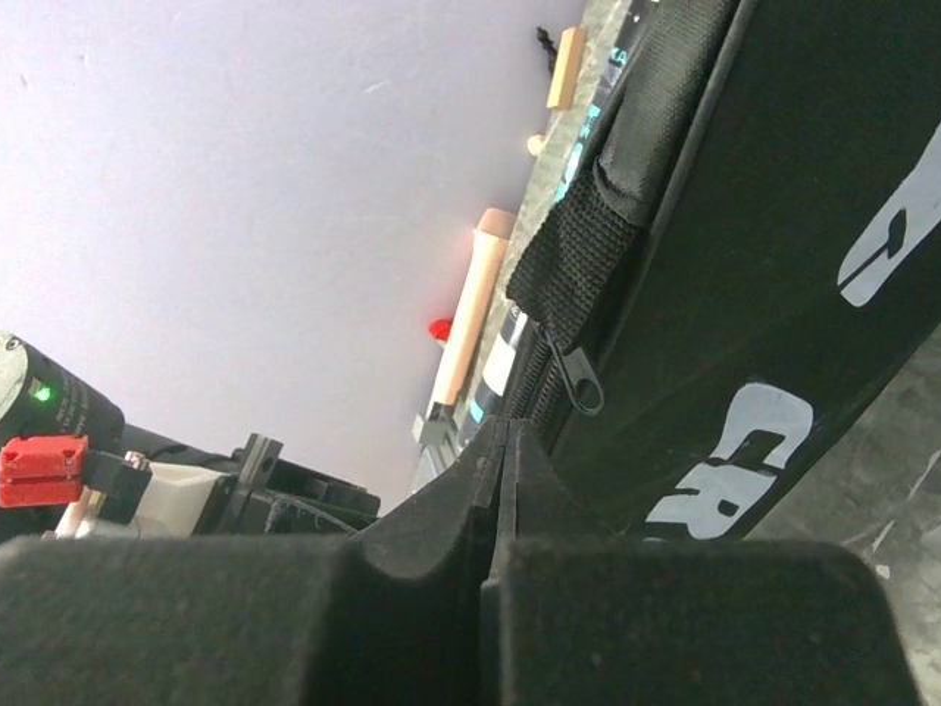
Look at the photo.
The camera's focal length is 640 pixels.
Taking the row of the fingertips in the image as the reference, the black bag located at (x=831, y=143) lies above it.
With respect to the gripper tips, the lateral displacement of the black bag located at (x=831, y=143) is 0.07 m right.
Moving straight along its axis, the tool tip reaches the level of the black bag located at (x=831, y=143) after 0.04 m.
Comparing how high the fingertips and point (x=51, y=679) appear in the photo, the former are higher.
